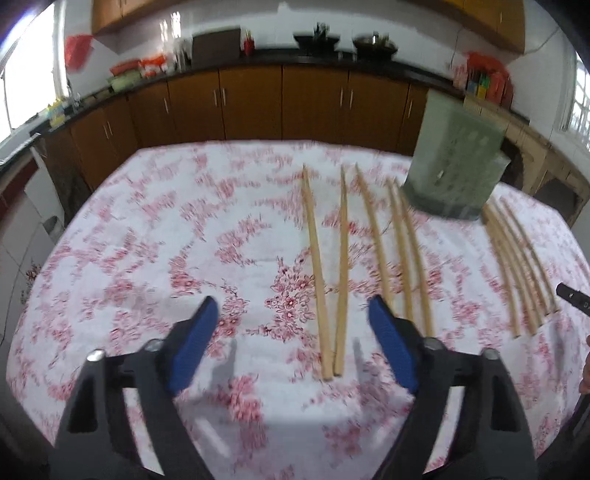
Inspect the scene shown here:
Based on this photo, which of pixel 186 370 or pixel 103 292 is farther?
pixel 103 292

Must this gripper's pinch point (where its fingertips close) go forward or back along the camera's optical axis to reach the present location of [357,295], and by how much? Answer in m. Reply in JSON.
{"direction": "forward", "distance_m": 0.044}

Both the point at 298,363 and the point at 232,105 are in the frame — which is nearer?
the point at 298,363

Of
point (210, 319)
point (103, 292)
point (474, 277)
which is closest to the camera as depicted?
point (210, 319)

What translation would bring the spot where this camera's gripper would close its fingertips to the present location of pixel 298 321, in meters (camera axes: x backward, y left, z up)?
(-0.028, -0.004, -0.024)

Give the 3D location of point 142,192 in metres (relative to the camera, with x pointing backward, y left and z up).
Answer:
(-0.266, 0.217, 0.069)

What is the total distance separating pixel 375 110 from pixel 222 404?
145.2 centimetres

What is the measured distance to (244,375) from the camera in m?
0.129

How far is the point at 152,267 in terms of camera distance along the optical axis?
183 mm

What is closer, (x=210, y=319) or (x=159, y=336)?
(x=210, y=319)

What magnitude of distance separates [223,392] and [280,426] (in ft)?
0.141

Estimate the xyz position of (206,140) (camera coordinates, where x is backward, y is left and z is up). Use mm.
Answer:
(-1339, 593, 679)

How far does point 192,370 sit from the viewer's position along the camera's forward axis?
7.4 centimetres

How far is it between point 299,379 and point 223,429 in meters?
0.062

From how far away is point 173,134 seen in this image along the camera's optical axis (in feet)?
4.247

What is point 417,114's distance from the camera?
1098 millimetres

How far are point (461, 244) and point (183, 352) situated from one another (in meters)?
0.284

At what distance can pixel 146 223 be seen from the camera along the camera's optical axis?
0.727 ft

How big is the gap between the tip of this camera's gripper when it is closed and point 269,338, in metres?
0.042

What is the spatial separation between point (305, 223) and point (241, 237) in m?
0.065

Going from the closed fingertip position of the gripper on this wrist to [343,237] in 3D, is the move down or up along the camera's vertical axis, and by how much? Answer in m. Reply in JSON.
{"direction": "up", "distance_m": 0.038}

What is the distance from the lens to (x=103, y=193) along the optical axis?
269 mm

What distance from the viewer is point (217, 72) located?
3.271 feet

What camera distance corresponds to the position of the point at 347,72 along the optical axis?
3.227 ft

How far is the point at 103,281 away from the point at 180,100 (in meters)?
1.439

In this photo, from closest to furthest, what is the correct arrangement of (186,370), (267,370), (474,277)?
(186,370), (267,370), (474,277)

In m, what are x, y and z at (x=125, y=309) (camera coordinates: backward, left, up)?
(-0.150, 0.146, -0.060)
